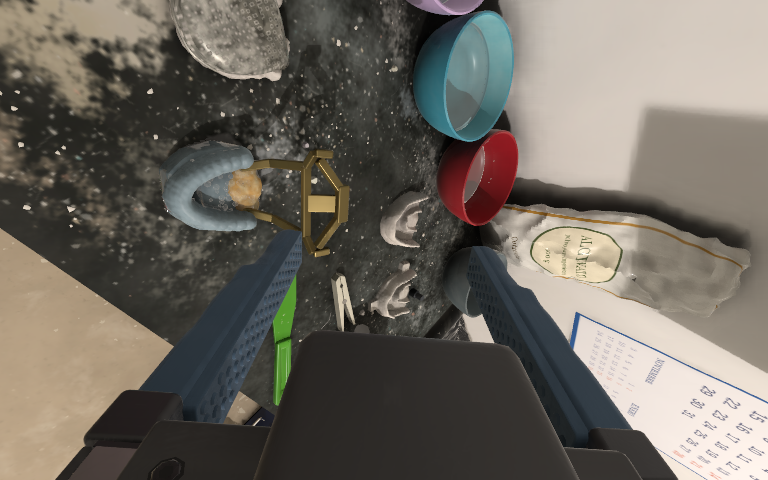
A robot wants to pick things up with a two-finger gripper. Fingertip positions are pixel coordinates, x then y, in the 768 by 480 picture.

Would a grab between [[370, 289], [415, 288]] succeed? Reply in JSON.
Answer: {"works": false, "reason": "blocked"}

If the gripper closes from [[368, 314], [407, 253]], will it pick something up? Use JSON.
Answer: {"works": false, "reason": "slips"}

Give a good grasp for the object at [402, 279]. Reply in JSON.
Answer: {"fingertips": [[389, 320], [394, 267]]}

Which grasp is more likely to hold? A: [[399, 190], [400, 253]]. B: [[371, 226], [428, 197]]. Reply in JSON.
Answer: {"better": "A", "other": "blocked"}

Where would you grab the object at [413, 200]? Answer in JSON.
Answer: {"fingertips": [[400, 250], [402, 190]]}

